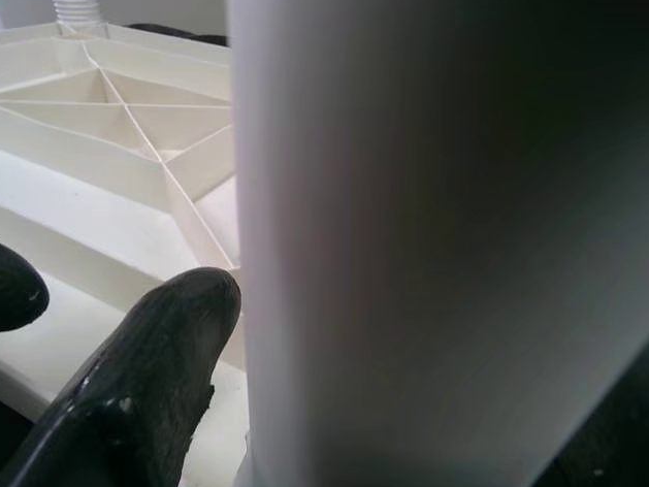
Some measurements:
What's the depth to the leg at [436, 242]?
5.0 cm.

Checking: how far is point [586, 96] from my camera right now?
4.3 cm.

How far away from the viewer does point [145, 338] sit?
6.4 cm.

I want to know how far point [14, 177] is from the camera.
25.3 cm.

